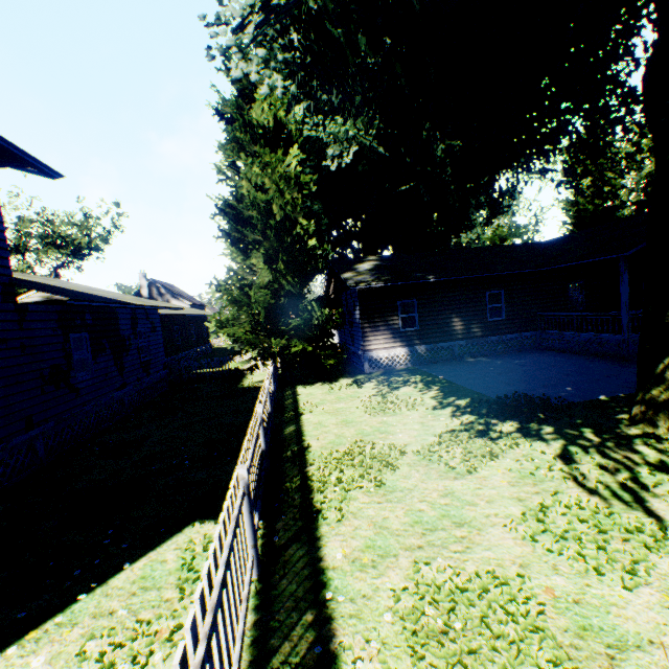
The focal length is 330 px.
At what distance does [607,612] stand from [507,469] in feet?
9.99

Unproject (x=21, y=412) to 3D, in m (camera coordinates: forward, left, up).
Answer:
(8.66, 8.10, -2.02)

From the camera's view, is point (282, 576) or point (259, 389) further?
point (259, 389)

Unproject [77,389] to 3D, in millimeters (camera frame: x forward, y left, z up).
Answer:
(11023, 8457, -1809)

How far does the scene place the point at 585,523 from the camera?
4.79m

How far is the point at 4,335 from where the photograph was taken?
27.6ft

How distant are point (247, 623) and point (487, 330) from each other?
17634 millimetres

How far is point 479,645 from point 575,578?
157 cm

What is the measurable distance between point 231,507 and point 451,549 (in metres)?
3.04

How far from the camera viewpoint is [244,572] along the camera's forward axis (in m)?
3.98

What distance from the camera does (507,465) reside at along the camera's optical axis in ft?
21.7

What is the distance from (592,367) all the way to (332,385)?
424 inches

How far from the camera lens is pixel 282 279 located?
14.6 meters

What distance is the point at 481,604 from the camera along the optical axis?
3.62 metres

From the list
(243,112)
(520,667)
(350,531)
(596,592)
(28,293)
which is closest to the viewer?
(520,667)

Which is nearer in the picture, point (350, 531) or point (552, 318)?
point (350, 531)

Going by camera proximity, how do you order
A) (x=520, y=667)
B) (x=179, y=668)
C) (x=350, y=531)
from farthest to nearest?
(x=350, y=531), (x=520, y=667), (x=179, y=668)

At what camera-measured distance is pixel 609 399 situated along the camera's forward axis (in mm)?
9672

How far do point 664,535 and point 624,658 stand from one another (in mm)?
2148

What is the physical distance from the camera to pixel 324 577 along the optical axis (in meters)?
4.32

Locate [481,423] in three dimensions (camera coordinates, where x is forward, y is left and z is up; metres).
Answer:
(8.91, -3.91, -2.38)

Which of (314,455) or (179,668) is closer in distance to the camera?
(179,668)

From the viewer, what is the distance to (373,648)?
3355mm
